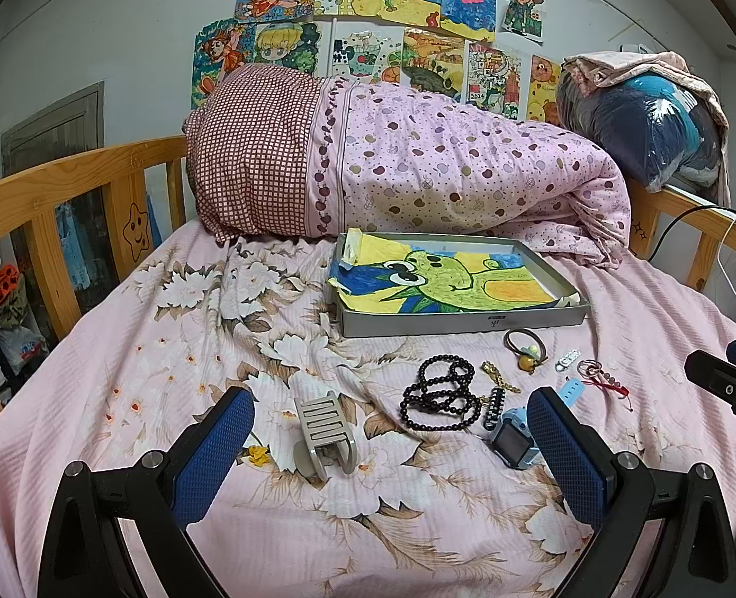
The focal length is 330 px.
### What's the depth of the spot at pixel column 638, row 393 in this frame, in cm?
25.9

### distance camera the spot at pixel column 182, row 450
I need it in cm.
7.0

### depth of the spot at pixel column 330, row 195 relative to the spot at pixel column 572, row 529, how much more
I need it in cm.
36.8

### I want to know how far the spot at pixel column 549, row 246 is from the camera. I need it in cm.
59.0

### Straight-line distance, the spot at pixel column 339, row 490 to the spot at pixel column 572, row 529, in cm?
17.3

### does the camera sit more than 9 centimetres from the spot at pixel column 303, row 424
yes

